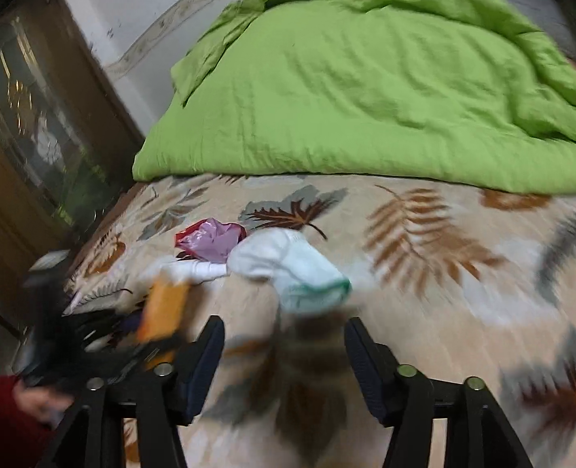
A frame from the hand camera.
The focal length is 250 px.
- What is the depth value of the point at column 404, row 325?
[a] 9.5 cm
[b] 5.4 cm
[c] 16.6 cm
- c
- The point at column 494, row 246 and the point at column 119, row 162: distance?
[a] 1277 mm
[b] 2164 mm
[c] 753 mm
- a
